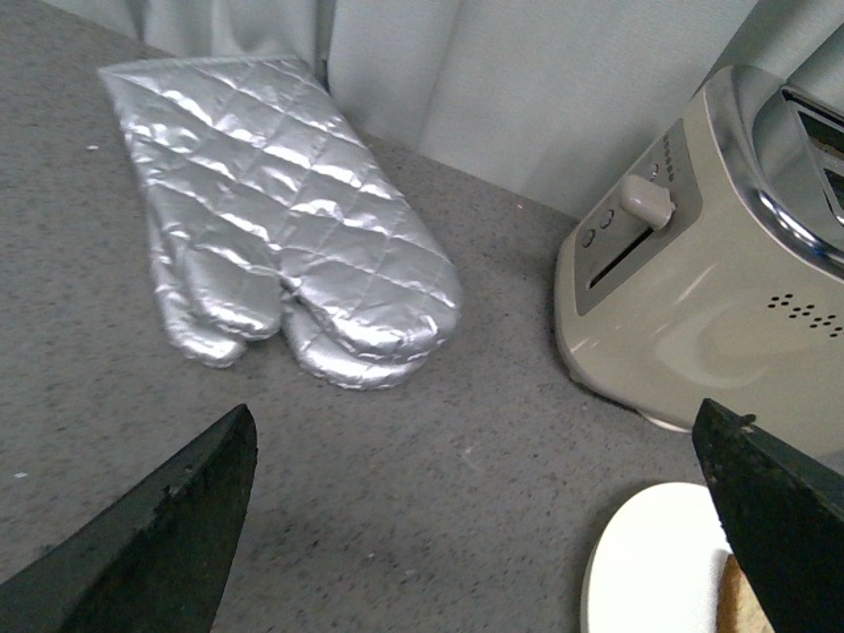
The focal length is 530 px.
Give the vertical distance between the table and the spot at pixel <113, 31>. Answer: approximately 0.0 centimetres
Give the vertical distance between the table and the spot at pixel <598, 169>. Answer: approximately 6.0 centimetres
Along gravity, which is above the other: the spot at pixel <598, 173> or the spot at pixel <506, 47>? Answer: the spot at pixel <506, 47>
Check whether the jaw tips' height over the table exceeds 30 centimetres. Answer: no
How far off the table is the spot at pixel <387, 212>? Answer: approximately 4.1 centimetres
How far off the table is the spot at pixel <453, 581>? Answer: approximately 0.0 centimetres
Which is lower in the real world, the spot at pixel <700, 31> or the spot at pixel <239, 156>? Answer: the spot at pixel <239, 156>
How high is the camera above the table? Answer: approximately 28.3 centimetres
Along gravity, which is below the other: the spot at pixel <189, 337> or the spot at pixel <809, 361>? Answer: the spot at pixel <189, 337>
